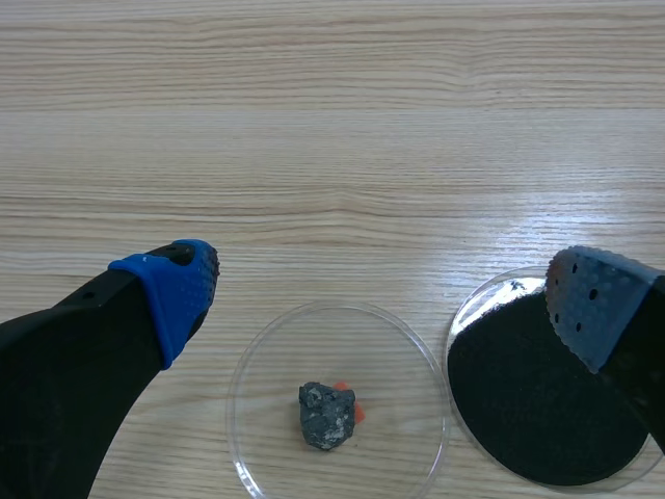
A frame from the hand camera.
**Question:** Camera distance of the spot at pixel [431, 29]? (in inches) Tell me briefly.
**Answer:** Around 10.4 inches.

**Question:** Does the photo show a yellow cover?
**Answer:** No

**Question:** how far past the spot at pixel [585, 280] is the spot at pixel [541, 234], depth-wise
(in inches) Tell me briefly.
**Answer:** My estimate is 4.5 inches.

